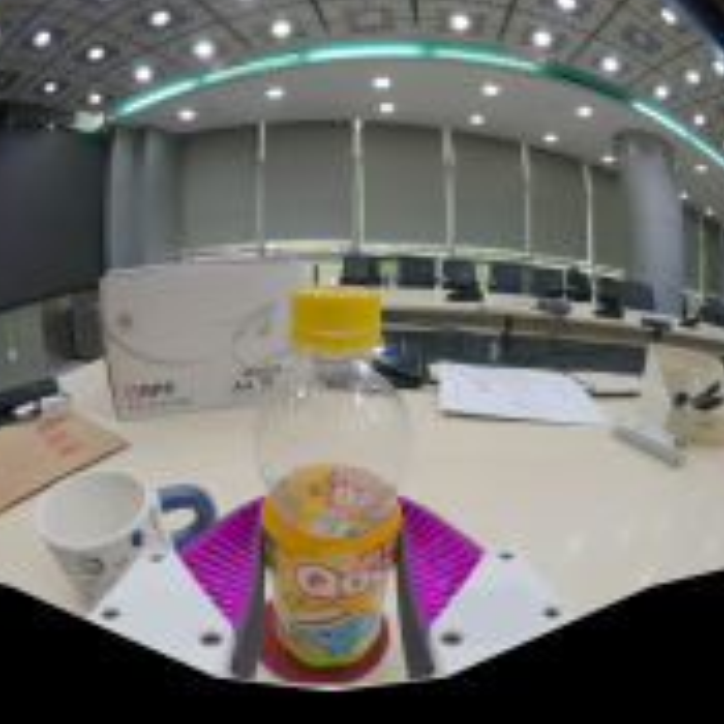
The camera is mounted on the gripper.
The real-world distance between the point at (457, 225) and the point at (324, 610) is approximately 17.9 feet.
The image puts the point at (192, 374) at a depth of 1.6 feet.
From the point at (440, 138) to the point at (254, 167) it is 9.1 feet.
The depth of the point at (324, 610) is 0.4 feet.
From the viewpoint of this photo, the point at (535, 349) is 6.6 feet away.
